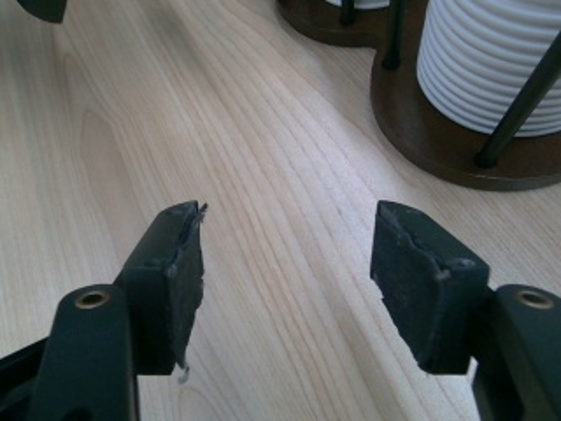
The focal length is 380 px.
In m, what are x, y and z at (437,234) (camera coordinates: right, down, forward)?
(0.033, 0.005, 0.083)

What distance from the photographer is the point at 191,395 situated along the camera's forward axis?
0.15m

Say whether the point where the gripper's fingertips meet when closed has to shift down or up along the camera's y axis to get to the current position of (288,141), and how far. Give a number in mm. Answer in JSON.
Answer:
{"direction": "up", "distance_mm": 41}

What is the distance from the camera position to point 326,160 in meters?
0.19

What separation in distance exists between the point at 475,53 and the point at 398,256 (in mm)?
91

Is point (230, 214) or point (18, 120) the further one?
point (18, 120)

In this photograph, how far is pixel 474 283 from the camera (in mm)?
71

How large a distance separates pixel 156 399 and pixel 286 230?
0.298ft

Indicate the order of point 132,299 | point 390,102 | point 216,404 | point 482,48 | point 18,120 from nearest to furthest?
point 132,299 < point 482,48 < point 216,404 < point 390,102 < point 18,120

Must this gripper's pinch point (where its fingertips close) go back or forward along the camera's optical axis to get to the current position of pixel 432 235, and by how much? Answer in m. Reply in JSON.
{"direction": "back", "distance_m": 0.031}

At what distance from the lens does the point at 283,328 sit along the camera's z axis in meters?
0.16

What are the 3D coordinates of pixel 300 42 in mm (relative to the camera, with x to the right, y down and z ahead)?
(11, -95, 217)

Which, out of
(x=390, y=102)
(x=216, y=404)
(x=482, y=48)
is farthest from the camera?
(x=390, y=102)

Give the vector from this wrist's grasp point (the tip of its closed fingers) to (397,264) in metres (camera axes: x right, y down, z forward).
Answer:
(0.025, 0.006, -0.025)

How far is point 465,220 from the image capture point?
0.16 metres

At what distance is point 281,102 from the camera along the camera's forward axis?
20.4cm

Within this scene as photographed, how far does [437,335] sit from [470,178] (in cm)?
10.6

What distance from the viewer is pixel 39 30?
0.884 ft

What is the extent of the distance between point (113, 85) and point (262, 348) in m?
0.18

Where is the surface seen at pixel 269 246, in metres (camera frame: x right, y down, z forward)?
(-0.005, 0.016, 0.174)

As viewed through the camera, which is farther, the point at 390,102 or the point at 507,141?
the point at 390,102

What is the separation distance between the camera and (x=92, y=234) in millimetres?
194

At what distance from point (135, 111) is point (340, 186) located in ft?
0.43

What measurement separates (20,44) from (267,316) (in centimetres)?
27.1

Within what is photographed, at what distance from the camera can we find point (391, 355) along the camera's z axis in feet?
0.49

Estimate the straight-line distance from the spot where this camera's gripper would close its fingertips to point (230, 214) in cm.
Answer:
7.6

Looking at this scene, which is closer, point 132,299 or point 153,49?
point 132,299
